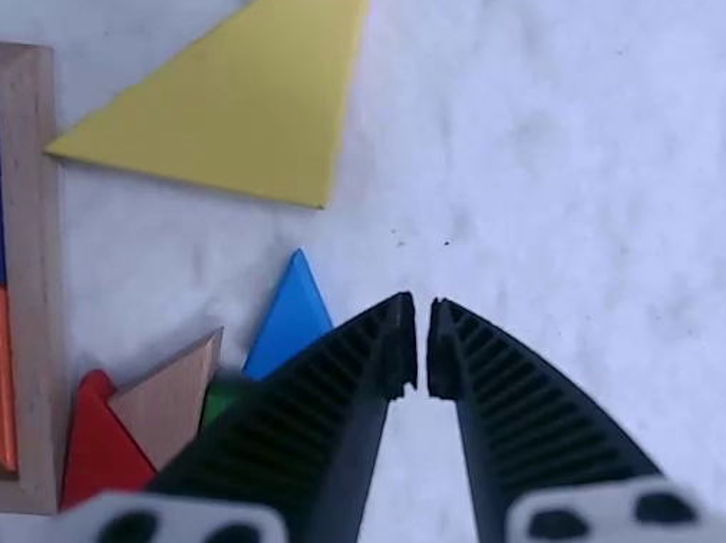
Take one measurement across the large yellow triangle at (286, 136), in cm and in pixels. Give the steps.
Physical span ≈ 4.7 cm
Edge pixels: (211, 30), (329, 197)
Span in the image = √((329 - 211)² + (197 - 30)²) = 204 px
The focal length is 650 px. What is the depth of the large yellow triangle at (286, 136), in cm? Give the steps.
Distance = focal length · physical span / span in the image = 650 · 4.7 / 204 = 15.0 cm
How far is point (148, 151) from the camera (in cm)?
15.7
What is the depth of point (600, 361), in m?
0.17
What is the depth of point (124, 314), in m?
0.17
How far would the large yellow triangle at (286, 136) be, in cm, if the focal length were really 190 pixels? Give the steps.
Distance = focal length · physical span / span in the image = 190 · 4.7 / 204 = 4.4 cm
